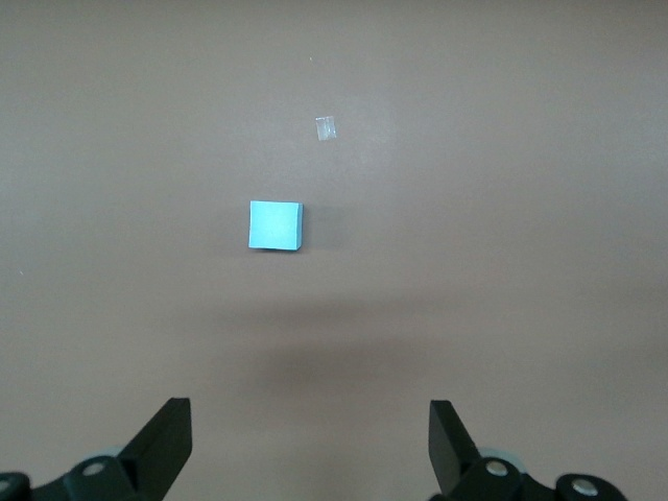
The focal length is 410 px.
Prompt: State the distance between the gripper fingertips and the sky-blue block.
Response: 38.3 cm

